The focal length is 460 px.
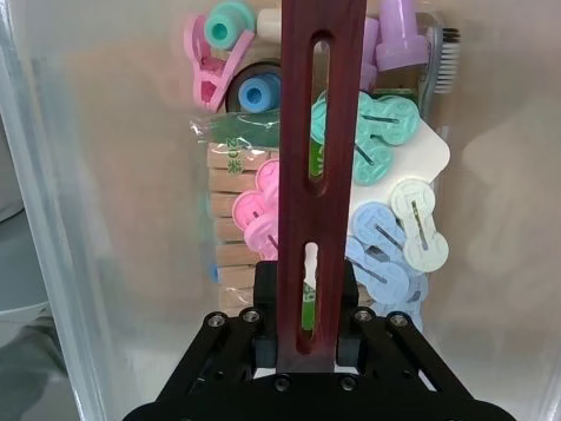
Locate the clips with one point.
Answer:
(378, 133)

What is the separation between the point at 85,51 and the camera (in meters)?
0.20

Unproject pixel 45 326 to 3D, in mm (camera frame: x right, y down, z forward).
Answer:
(-587, 288, 1126)

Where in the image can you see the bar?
[323,85]

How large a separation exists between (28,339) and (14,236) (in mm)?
815

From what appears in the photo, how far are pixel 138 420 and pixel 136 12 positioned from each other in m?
0.18

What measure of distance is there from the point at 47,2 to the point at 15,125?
4.9 centimetres

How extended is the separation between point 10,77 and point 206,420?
0.15 m

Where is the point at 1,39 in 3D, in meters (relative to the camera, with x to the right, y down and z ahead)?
(-0.103, -0.063, 0.170)

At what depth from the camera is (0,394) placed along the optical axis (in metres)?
0.99

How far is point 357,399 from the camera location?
0.12m

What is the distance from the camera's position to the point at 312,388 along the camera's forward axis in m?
0.12

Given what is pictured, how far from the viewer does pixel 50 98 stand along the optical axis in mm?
188

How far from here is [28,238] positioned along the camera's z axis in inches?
15.64

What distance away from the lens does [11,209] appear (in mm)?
440

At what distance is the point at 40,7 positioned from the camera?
0.579 feet
